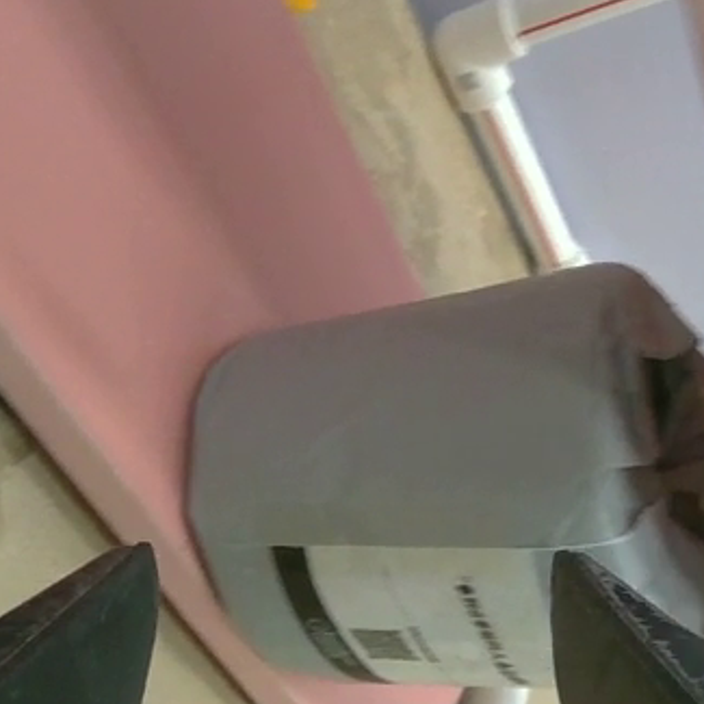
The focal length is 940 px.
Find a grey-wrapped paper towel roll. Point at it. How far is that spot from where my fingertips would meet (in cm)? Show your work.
Where the fingertips would meet: pixel (351, 566), depth ≈ 14.8 cm
Grey-wrapped paper towel roll: pixel (445, 438), depth ≈ 20.7 cm
Ahead = object depth - fingertip depth = 20.7 - 14.8 = 5.9 cm
Right of the fingertips ≈ 1.8 cm
Down from the fingertips ≈ -1.8 cm
Distance = sqrt(ahead^2 + right^2 + down^2) = sqrt(5.9^2 + 1.8^2 + (-1.8)^2) = 6.4 cm
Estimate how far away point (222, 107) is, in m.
0.28
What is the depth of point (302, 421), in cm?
22.9
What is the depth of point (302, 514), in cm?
22.3
